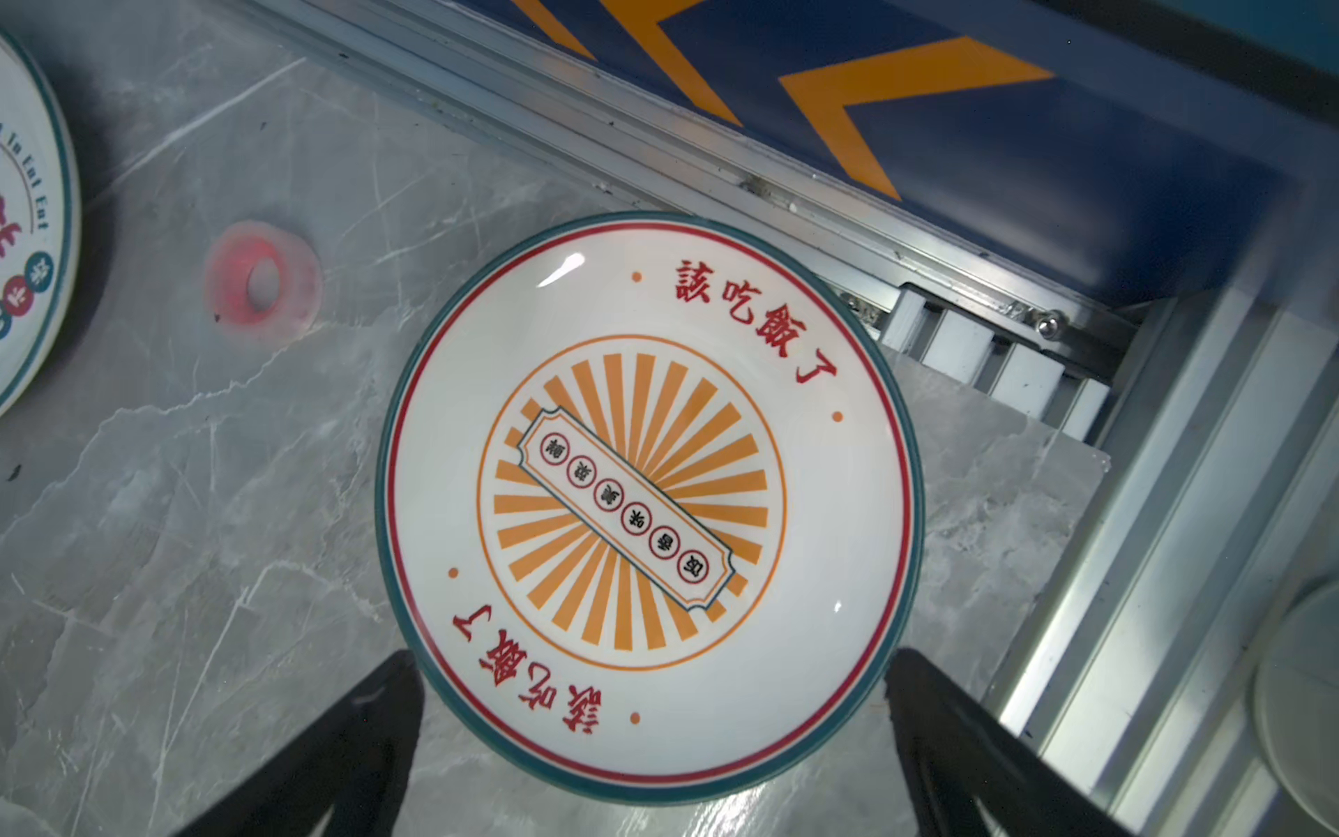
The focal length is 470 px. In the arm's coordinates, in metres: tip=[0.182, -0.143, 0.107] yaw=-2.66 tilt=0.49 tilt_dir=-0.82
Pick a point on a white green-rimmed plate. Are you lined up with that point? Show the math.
White green-rimmed plate: pixel (648, 472)
Spot straight below the gripper: (681, 544)
Error right in the picture ≈ -0.013 m
Error up in the picture ≈ 0.026 m
Picture right, in the arm's axes = (cos(yaw), sin(yaw)) = (cos(-2.66), sin(-2.66)) = (-0.886, -0.463)
Picture up, in the arm's axes = (-sin(yaw), cos(yaw)) = (0.463, -0.886)
Move = error right × picture right + error up × picture up = -0.013 × (-0.886, -0.463) + 0.026 × (0.463, -0.886) = (0.024, -0.017) m
New position = tip + move = (0.182, -0.143) + (0.024, -0.017) = (0.206, -0.160) m
Length of the move = √(0.024² + (-0.017)²) = 0.029 m
Lined up (within 0.02 m)? 0.029 ≥ 0.02, so no
